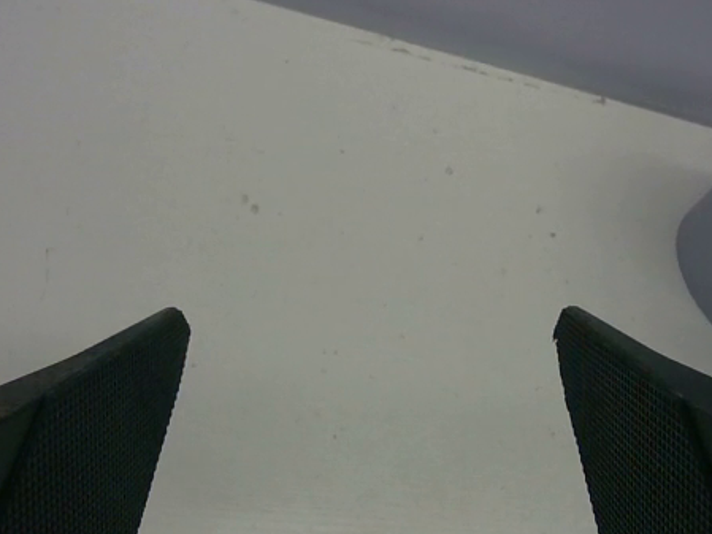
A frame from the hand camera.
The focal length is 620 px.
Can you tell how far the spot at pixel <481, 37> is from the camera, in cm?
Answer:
64.8
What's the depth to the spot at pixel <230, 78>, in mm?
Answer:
536
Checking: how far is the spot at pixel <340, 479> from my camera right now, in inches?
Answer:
15.4
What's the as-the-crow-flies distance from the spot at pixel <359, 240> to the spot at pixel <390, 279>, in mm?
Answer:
41
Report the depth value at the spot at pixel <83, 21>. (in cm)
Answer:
52.7
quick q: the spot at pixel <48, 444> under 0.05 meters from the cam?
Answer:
no
